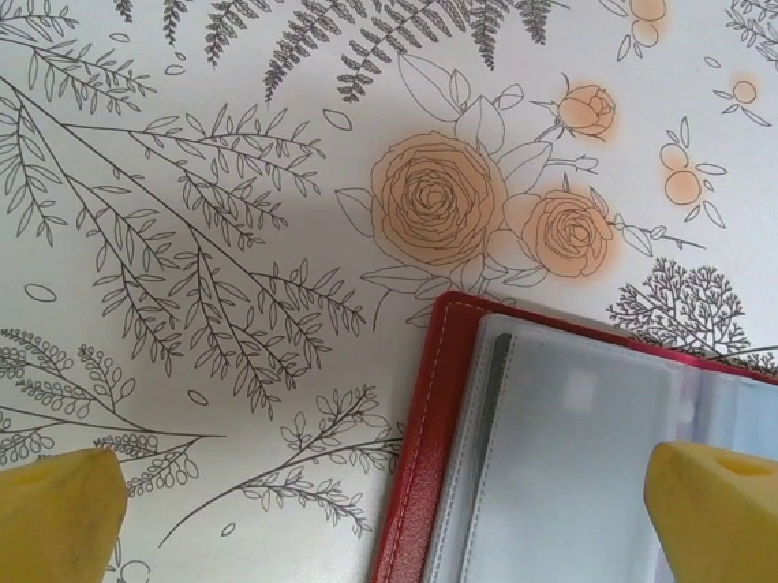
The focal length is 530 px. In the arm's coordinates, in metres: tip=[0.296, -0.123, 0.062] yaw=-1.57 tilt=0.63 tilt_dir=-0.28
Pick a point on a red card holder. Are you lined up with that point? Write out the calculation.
Red card holder: pixel (396, 571)
Where the gripper would land if it went straight down: (350, 432)
Offset right in the picture ≈ 0.012 m
Offset up in the picture ≈ -0.035 m
Picture right, in the arm's axes = (cos(yaw), sin(yaw)) = (cos(-1.57), sin(-1.57)) = (0.001, -1.000)
Picture up, in the arm's axes = (-sin(yaw), cos(yaw)) = (1.000, 0.001)
Move = offset right × picture right + offset up × picture up = 0.012 × (0.001, -1.000) + (-0.035) × (1.000, 0.001) = (-0.035, -0.012) m
New position = tip + move = (0.296, -0.123) + (-0.035, -0.012) = (0.261, -0.135) m
Distance to move = √((-0.035)² + (-0.012)²) = 0.037 m
Lined up (within 0.02 m)? 0.037 ≥ 0.02, so no
